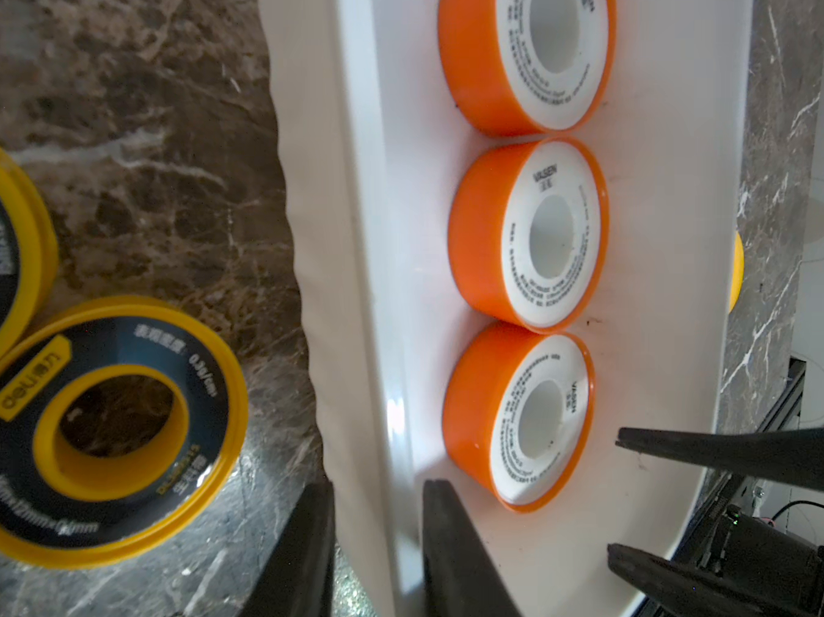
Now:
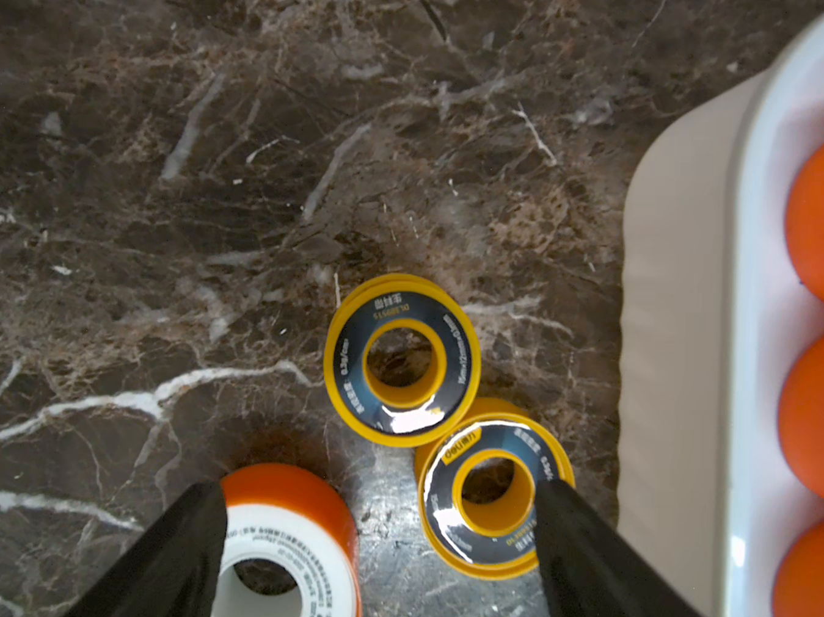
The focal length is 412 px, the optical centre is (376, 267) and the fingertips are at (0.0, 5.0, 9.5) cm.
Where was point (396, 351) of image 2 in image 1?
out of view
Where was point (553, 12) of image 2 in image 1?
out of view
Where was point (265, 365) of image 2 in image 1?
out of view
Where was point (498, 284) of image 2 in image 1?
[82, 110]
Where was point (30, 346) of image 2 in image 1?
out of view
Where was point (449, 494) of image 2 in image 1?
[28, 463]
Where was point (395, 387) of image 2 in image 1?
out of view
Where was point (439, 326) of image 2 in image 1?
out of view
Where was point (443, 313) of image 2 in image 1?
out of view
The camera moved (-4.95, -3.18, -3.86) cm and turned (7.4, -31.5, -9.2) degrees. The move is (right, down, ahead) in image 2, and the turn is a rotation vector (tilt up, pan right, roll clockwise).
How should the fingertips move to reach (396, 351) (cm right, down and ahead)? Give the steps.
Same point in image 1: out of view, so can't triangulate
Depth by eye ≈ 16.0 cm
Right of the camera ≈ 0.8 cm
Down from the camera ≈ 3.1 cm
From the fingertips = (right, down, depth) − fingertips = (0.8, 3.1, 16.0) − (0.0, 5.0, 9.5) = (0.8, -1.9, 6.5) cm
Is that point where the fingertips would close? no
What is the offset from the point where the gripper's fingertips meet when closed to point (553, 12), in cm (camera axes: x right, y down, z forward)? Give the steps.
Same point in image 1: out of view, so can't triangulate
Depth by eye ≈ 15.3 cm
Right of the camera ≈ 6.6 cm
Down from the camera ≈ -8.9 cm
From the fingertips = (right, down, depth) − fingertips = (6.6, -8.9, 15.3) − (0.0, 5.0, 9.5) = (6.6, -13.9, 5.8) cm
Is that point where the fingertips would close? no
